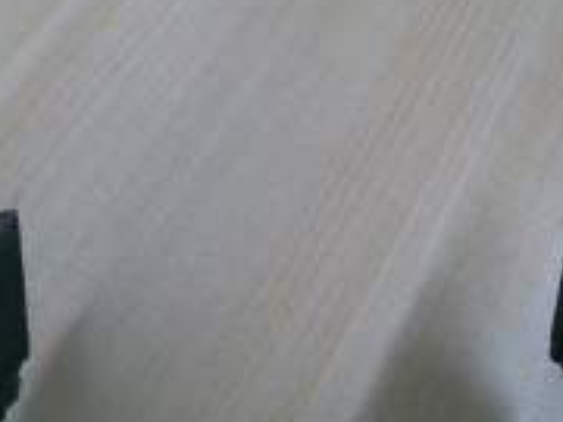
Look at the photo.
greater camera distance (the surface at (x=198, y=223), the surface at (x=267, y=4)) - The surface at (x=267, y=4).
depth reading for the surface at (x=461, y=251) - 12.5 centimetres.
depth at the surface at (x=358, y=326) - 11.7 centimetres.
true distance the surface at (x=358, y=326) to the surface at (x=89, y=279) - 4.7 centimetres.
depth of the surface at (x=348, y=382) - 11.3 centimetres.
